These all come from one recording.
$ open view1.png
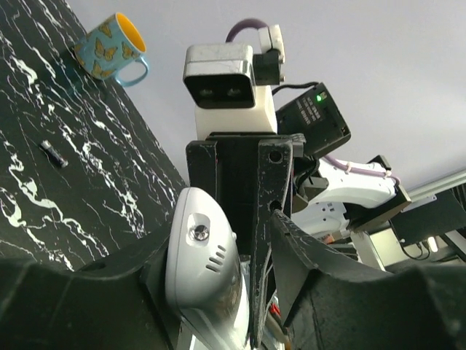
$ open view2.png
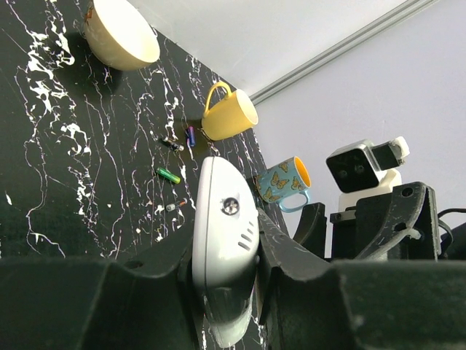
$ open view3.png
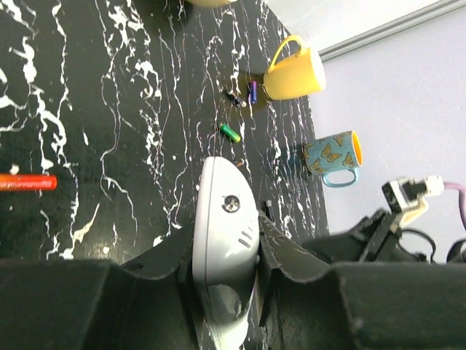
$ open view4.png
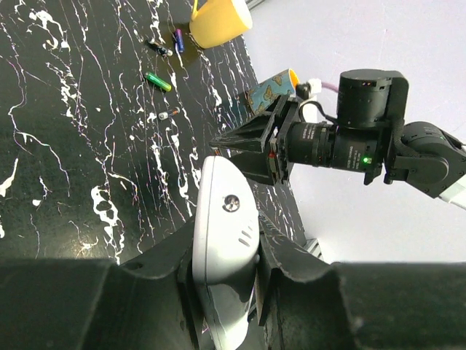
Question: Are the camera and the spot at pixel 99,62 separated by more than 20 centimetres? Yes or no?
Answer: Yes

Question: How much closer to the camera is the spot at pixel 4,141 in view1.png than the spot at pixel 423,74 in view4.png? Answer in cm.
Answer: 32.0 centimetres

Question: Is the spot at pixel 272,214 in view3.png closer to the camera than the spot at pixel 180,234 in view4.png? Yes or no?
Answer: No

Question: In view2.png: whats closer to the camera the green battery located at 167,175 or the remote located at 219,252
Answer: The remote

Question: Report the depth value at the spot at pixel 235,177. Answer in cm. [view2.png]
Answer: 9.2 centimetres

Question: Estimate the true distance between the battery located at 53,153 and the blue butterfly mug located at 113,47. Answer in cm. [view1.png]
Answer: 25.8 centimetres

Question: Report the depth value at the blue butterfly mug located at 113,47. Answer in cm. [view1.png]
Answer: 54.0 centimetres

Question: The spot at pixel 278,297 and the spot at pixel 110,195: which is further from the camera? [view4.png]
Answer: The spot at pixel 110,195

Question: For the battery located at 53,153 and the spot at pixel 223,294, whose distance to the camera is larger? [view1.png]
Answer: The battery located at 53,153

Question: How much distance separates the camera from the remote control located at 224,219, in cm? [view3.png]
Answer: 8.1 centimetres

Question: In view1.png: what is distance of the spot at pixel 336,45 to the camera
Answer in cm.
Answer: 68.2 centimetres

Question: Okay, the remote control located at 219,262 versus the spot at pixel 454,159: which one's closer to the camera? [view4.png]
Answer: The remote control located at 219,262

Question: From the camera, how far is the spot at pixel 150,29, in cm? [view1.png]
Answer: 69.2 centimetres

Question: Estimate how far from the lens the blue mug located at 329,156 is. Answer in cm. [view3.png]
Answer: 64.7 centimetres

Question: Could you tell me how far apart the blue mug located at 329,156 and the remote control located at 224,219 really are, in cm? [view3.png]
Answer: 61.0 centimetres

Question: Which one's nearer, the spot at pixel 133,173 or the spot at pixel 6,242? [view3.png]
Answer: The spot at pixel 6,242

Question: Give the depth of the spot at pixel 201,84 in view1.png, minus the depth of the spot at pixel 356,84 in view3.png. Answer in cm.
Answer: -63.2 centimetres

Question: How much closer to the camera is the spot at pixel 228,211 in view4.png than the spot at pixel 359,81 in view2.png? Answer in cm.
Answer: 71.4 centimetres

